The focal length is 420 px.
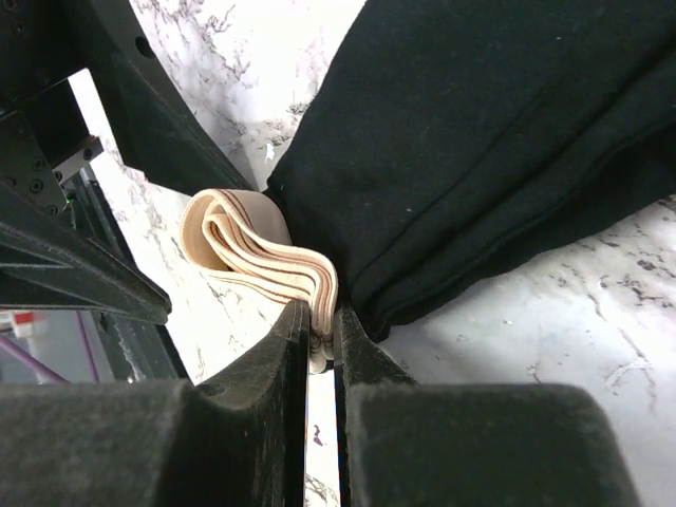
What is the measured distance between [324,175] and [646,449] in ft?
0.401

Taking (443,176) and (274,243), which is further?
(274,243)

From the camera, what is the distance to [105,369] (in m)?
0.433

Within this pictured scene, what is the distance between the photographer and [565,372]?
110mm

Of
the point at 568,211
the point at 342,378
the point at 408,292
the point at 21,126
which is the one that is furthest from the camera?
the point at 21,126

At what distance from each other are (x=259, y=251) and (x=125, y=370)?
0.309 meters

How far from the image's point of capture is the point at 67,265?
143mm

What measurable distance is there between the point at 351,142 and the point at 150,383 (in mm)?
120

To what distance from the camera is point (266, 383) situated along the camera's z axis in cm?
7.5

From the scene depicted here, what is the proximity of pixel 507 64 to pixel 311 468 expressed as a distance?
7.25 inches

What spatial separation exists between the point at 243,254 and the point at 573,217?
0.327ft

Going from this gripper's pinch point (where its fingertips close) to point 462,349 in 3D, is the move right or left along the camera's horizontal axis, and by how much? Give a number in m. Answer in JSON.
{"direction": "right", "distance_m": 0.044}

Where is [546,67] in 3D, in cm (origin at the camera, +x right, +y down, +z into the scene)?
(4.9, -4.5, 9.8)

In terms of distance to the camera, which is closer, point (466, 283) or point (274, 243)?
point (466, 283)

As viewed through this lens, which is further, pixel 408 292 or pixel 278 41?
pixel 278 41

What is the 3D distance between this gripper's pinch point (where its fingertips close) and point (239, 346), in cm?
10.2

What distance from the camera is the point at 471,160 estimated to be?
0.114 meters

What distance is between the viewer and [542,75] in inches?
3.90

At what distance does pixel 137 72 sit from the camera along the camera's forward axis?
0.553 ft

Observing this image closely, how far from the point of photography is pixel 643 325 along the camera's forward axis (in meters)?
0.096

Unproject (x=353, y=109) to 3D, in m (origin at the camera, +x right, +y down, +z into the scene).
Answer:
(0.004, -0.049, 0.139)

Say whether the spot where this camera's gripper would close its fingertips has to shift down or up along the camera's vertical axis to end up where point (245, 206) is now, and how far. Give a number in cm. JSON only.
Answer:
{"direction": "up", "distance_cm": 3.7}

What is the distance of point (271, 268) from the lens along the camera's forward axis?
0.474ft

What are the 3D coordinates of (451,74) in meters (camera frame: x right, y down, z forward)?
(0.031, -0.051, 0.115)

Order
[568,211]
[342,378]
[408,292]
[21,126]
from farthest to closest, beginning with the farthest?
1. [21,126]
2. [408,292]
3. [568,211]
4. [342,378]

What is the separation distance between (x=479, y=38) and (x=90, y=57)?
0.158m

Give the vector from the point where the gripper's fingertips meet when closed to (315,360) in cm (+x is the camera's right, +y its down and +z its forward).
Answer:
(-0.3, 1.7, -0.6)
